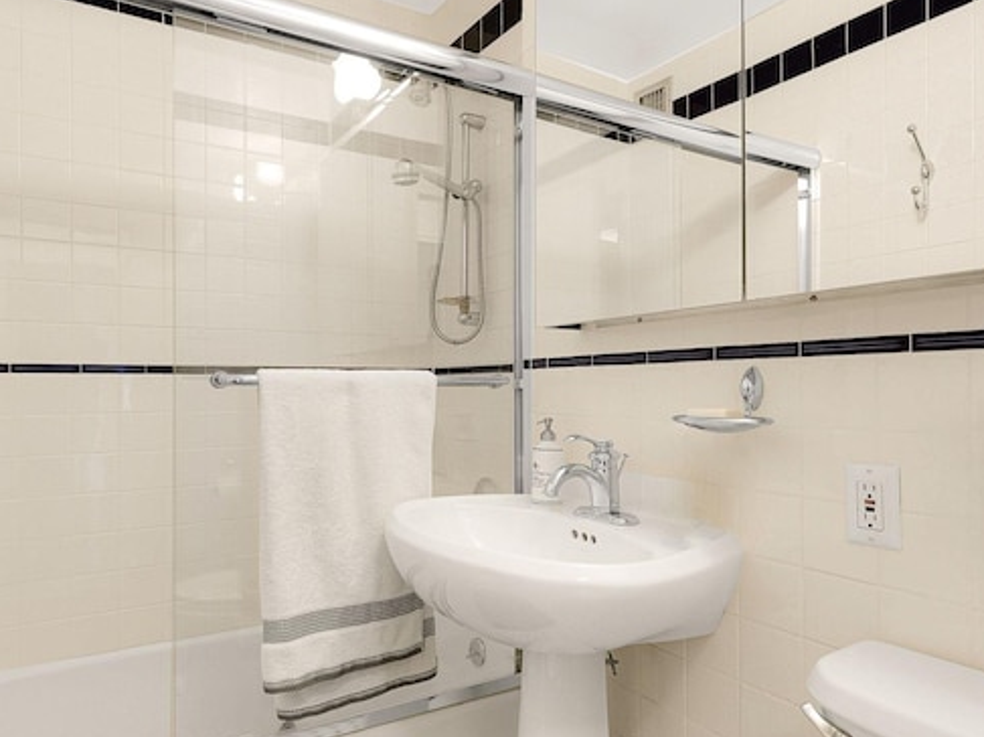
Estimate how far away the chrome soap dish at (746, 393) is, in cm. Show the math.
Endpoints: (676, 423), (759, 369)
True span ≈ 15.6 cm
Apparent span = sqrt((759 - 676)^2 + (423 - 369)^2) = 99 px
Focal length ≈ 680 px
Distance from the camera = focal length * true span / apparent span = 680 * 15.6 / 99 = 107.2 cm
